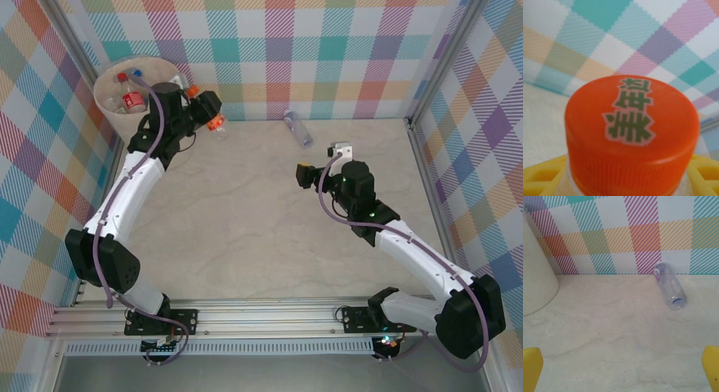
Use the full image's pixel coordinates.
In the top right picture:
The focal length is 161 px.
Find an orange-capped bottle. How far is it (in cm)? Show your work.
Location: (631, 130)
Endpoints: (566, 135), (697, 135)
Size in pixels = 697 - 566 = 131 px
Real size ≈ 4.3 cm
Depth = focal length * real size / size in pixels = 161 * 4.3 / 131 = 5.3 cm
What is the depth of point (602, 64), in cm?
43.6
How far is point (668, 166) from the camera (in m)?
0.046
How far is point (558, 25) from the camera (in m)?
0.337
